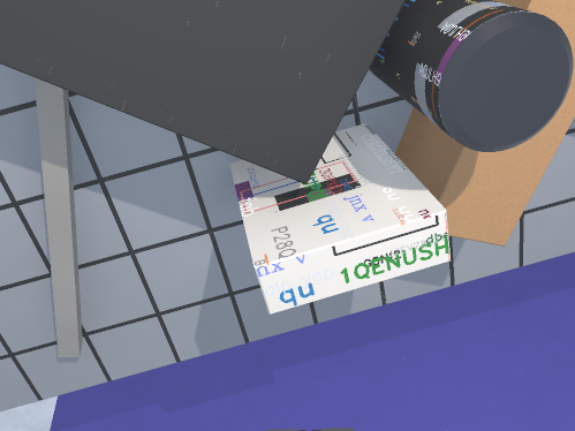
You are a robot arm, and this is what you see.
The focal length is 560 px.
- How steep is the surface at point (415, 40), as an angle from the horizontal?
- 90°
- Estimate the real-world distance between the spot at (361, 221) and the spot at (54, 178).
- 18.0 centimeters
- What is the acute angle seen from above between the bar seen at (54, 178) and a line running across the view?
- 82°
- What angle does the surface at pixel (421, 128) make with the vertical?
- 0°
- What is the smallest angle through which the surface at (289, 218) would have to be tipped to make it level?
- 90°
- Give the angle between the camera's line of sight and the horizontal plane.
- 61°
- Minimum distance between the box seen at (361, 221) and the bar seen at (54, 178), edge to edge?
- 9.4 centimeters
